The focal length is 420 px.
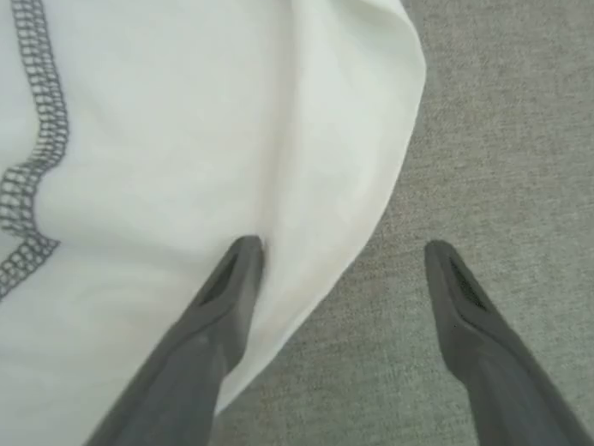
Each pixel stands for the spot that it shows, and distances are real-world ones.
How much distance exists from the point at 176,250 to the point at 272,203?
0.092 ft

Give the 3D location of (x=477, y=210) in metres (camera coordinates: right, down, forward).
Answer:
(0.052, -0.004, 0.118)

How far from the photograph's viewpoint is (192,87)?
12.0 centimetres

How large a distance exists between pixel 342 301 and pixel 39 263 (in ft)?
0.264

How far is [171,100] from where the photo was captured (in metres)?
0.120

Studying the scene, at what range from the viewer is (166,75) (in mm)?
120

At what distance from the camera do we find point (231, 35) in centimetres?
12.2

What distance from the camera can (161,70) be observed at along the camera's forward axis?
0.120 metres

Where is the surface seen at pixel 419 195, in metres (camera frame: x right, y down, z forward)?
(0.035, -0.008, 0.118)

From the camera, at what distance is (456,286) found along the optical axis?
0.088 metres

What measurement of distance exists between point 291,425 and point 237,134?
8.0cm

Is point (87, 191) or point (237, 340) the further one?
point (87, 191)

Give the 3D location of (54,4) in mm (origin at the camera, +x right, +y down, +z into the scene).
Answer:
(-68, -61, 120)

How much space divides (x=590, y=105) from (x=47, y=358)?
0.554 ft

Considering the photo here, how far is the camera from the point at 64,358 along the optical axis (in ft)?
0.373

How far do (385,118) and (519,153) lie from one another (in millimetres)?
41

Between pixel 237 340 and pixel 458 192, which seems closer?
pixel 237 340

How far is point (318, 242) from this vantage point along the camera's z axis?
113 millimetres

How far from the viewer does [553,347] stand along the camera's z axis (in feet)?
0.379

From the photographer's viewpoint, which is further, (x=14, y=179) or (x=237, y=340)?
(x=14, y=179)

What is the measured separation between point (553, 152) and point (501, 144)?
0.016 metres
